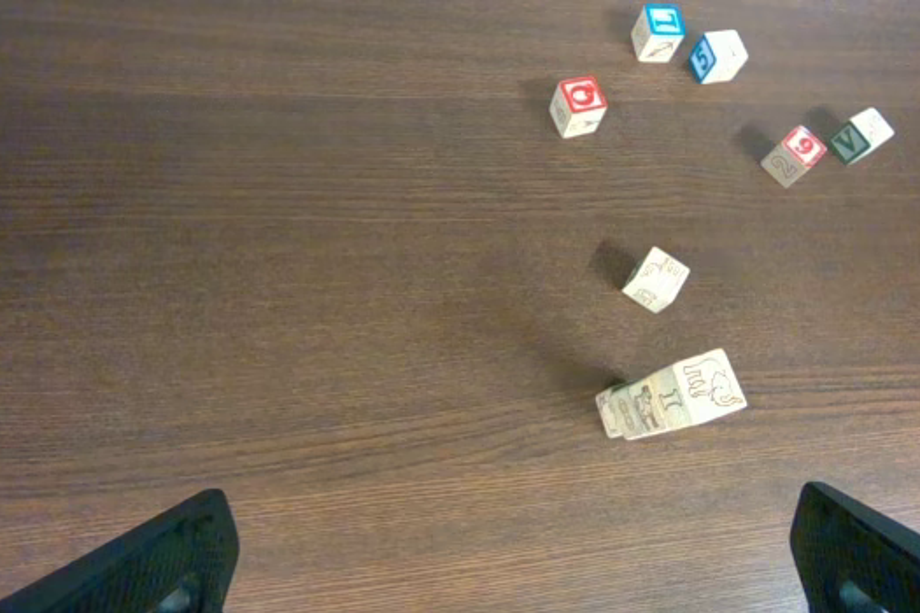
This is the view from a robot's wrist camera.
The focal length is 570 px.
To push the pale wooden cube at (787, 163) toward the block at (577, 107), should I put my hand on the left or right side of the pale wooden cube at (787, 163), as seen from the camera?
right
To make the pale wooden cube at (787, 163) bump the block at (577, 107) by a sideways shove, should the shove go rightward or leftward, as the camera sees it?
leftward
